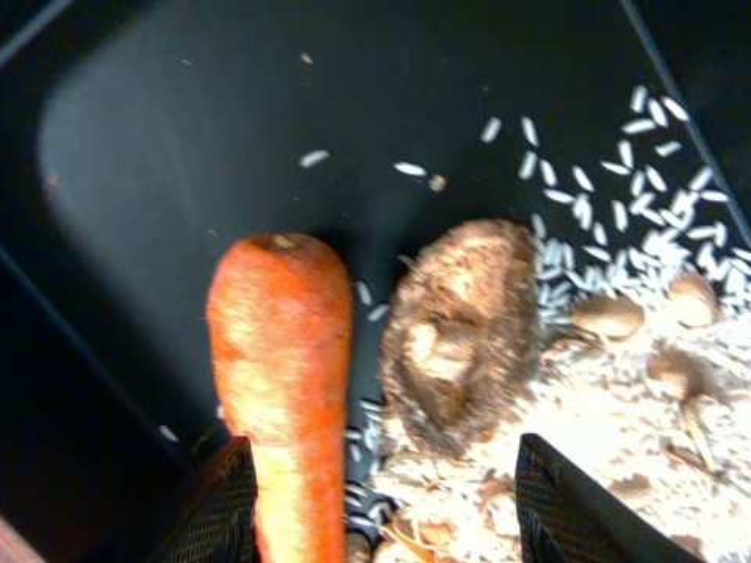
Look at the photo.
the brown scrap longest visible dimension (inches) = 2.2
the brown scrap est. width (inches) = 1.4
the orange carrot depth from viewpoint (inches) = 4.2
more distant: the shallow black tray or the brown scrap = shallow black tray
